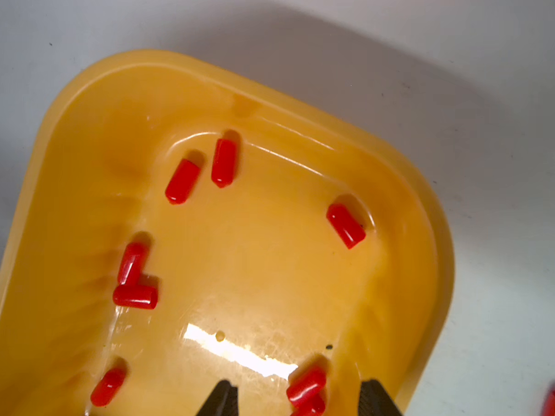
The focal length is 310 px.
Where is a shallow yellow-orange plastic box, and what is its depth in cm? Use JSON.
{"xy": [270, 297], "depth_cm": 18.0}
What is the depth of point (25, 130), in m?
0.19
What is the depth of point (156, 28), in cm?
17.3
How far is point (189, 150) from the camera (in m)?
0.17
